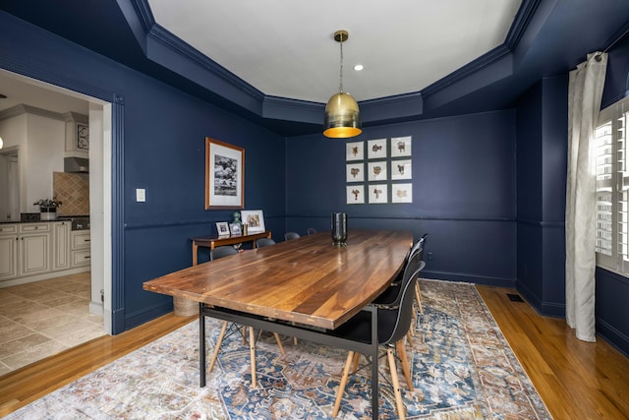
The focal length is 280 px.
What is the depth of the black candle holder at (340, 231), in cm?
259.0
